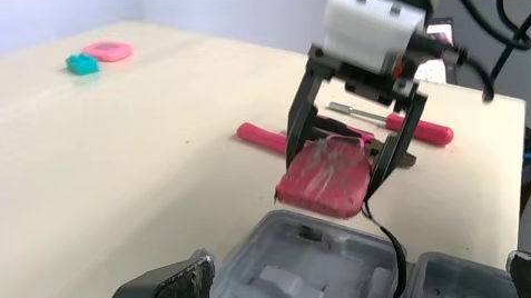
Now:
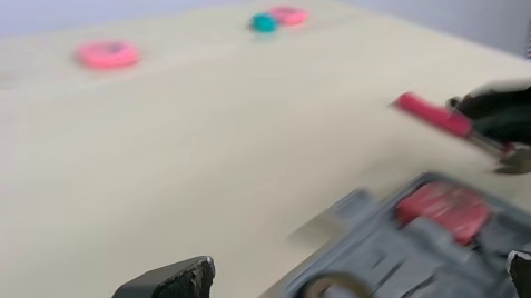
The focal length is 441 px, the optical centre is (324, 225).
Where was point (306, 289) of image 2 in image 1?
out of view
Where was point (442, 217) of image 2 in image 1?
[291, 259]
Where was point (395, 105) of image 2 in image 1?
[236, 138]
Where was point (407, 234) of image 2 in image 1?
[259, 286]
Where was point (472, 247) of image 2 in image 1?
[323, 286]
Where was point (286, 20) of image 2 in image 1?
[108, 58]
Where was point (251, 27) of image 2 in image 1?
[68, 71]
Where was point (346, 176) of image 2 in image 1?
[190, 232]
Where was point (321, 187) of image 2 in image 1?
[162, 251]
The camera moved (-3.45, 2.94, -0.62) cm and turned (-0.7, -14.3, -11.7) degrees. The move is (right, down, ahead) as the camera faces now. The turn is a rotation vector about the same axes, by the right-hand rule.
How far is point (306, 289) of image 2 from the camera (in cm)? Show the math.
In image 1: out of view, so can't triangulate
Estimated depth ≈ 24.5 cm
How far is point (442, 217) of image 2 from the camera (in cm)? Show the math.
In image 1: (291, 259)
Lens distortion: small
With the camera's turn undone = (291, 259) rotated by (0.7, 14.3, 11.7) degrees = (395, 258)
Shift in x = 395 - 442 = -47 px
Pixels from centre = 395 - 324 = 71 px
Depth = (focal length · move right - pixels from centre · move ahead) / shift = (441 · (-3.45) - 71 · (-0.62)) / (-47) = (-1521.45 - (-44.02)) / (-47) = -1477.43 / (-47) = 31.4 cm
